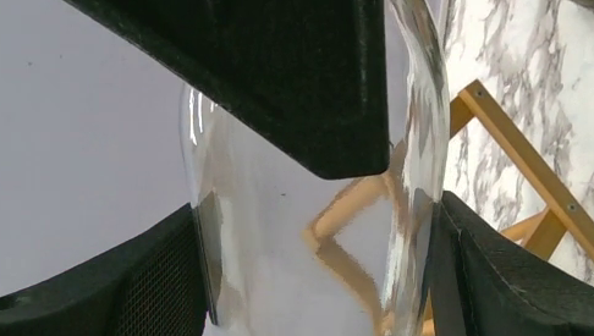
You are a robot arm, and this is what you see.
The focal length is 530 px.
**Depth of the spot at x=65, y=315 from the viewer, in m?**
I'd say 0.072 metres.

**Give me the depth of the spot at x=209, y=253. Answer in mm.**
Roughly 118 millimetres.

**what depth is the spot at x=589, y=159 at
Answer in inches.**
Around 17.8 inches.

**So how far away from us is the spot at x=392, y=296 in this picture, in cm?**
Around 11.7 centimetres.

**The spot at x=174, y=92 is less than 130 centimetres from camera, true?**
Yes.

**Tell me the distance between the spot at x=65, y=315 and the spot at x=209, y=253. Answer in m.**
Straight line: 0.048 metres.

